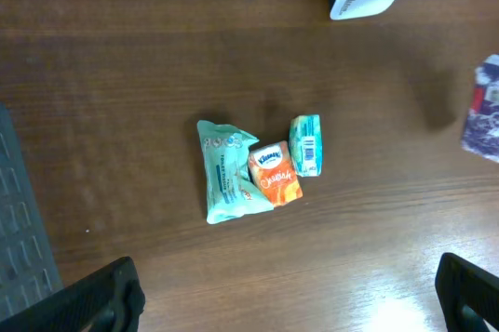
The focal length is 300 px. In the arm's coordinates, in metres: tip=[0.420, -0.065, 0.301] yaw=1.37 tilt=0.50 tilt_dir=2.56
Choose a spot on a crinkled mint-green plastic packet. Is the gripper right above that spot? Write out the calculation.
Crinkled mint-green plastic packet: at (236, 198)
Spot straight below the gripper: (243, 194)
Error right in the picture ≈ -0.008 m
Error up in the picture ≈ -0.004 m
Picture right, in the arm's axes = (cos(yaw), sin(yaw)) = (cos(1.37), sin(1.37)) = (0.199, 0.980)
Picture up, in the arm's axes = (-sin(yaw), cos(yaw)) = (-0.980, 0.199)
Move = error right × picture right + error up × picture up = -0.008 × (0.199, 0.980) + (-0.004) × (-0.980, 0.199) = (0.002, -0.009) m
New position = tip + move = (0.420, -0.065) + (0.002, -0.009) = (0.422, -0.074) m
Distance to move = √(0.002² + (-0.009)²) = 0.009 m
Lined up (within 0.02 m)? 0.009 < 0.02, so yes
